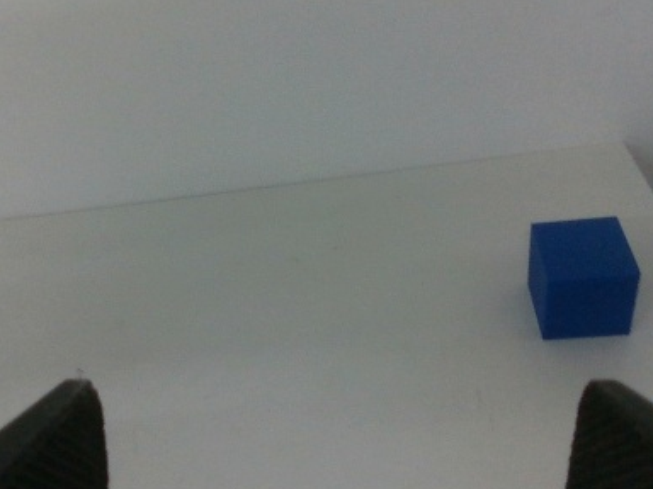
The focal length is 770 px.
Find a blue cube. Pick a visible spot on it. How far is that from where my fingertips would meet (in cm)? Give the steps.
Where the fingertips would meet: at (339, 437), depth ~ 11.9 cm
Blue cube: at (584, 275), depth ~ 43.8 cm
Forward = object depth - fingertip depth = 43.8 - 11.9 = 31.9 cm
Right of the fingertips ~ 15.7 cm
Down from the fingertips ~ -0.7 cm
Straight-line distance = sqrt(forward**2 + right**2 + down**2) = sqrt(31.9**2 + 15.7**2 + (-0.7)**2) = 35.6 cm
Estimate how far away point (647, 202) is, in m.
0.56
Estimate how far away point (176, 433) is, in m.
0.46
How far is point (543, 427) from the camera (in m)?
0.43
